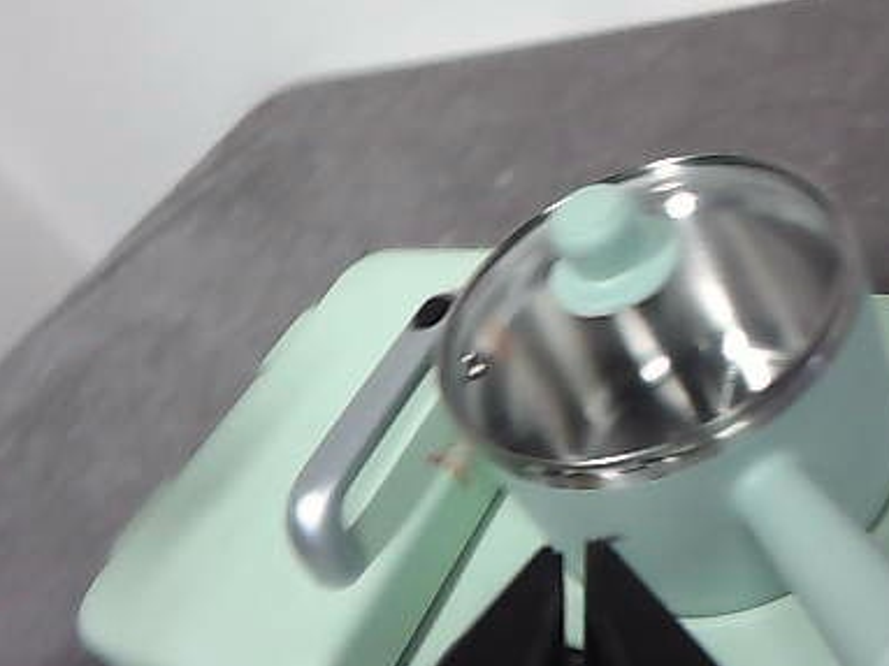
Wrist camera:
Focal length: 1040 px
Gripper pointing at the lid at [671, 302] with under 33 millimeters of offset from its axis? no
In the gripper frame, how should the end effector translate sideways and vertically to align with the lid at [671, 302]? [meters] right by 0.034, then down by 0.046
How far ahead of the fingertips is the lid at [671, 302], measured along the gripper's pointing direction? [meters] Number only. 0.224
